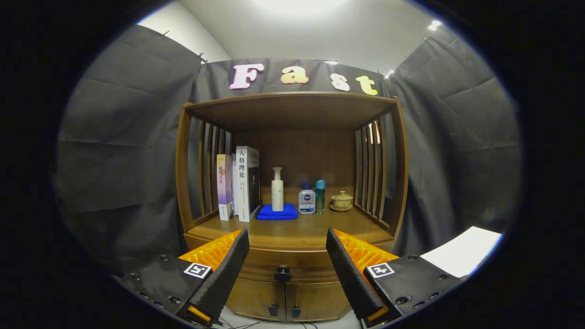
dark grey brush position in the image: not found
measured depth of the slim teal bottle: 0.553 metres
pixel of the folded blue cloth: [270, 215]
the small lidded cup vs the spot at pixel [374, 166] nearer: the spot at pixel [374, 166]
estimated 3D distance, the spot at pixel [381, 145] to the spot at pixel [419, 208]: 0.749 metres
